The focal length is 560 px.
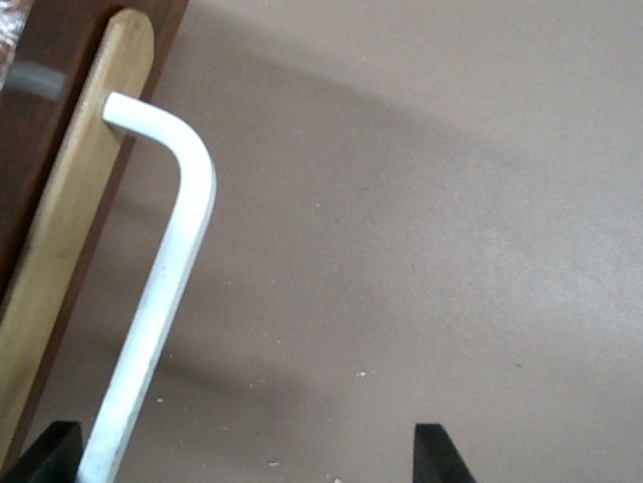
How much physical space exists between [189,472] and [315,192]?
151 millimetres

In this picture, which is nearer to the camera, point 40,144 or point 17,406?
point 40,144

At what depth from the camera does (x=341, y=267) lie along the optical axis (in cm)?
27.5

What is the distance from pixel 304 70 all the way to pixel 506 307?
0.503 feet

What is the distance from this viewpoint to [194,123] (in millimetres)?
276

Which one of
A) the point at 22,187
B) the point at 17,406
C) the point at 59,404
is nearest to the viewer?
the point at 22,187

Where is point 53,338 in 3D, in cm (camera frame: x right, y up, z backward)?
(-7.4, -2.7, -14.7)

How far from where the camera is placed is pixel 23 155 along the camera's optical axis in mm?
111

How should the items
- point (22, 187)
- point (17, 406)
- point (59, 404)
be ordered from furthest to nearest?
point (59, 404)
point (17, 406)
point (22, 187)

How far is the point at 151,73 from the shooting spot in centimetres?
16.8

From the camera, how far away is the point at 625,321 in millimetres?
277

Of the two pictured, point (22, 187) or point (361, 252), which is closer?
point (22, 187)

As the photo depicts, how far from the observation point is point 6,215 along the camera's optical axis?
111 mm

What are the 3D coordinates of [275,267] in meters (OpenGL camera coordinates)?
(-0.023, -0.013, -0.274)

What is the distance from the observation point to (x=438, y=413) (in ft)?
0.89

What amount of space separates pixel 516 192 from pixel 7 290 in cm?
23.1

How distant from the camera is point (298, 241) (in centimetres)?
27.5

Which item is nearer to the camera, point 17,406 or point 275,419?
point 17,406

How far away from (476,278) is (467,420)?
0.07m

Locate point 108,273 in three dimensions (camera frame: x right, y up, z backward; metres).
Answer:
(-0.107, -0.016, -0.270)

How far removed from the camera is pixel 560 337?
10.85 inches

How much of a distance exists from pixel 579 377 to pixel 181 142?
0.762 feet

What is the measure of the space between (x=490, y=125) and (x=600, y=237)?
0.250 feet
